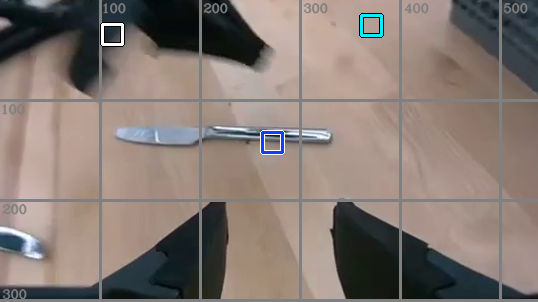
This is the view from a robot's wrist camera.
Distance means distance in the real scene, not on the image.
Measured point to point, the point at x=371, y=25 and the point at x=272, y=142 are 159 millimetres apart.
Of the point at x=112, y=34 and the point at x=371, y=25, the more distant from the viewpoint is the point at x=371, y=25.
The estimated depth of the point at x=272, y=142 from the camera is 306 millimetres.
